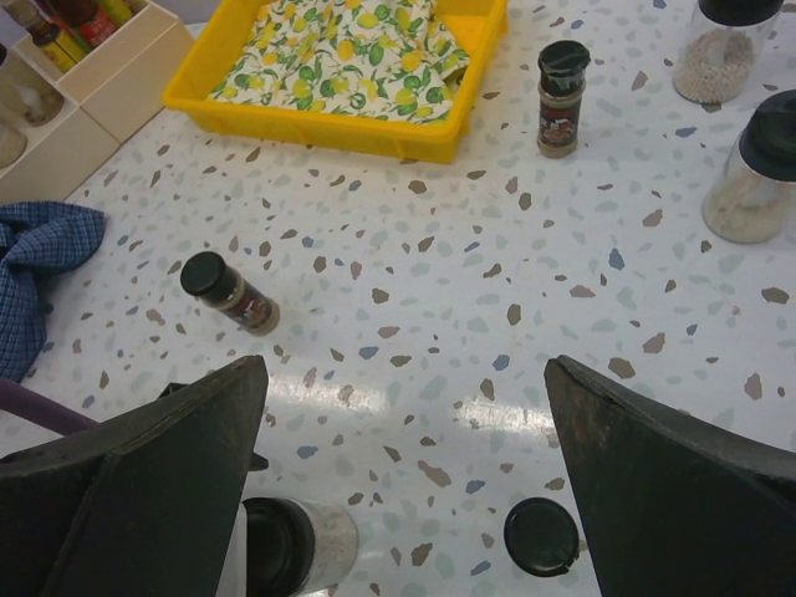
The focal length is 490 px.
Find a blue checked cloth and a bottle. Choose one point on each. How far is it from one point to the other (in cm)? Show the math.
Blue checked cloth: at (47, 236), depth ≈ 53.5 cm
Bottle: at (730, 30), depth ≈ 40.6 cm
Gap across the image ≈ 68.7 cm
Depth gap = 53.5 − 40.6 = 12.9 cm
Straight-line distance = √(gap across the image² + depth gap²) = √(68.7² + 12.9²) = 69.9 cm
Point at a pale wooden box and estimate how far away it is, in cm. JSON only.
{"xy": [112, 92], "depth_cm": 60.2}
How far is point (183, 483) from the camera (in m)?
0.096
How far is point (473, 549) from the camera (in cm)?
36.9
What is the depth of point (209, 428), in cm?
10.8
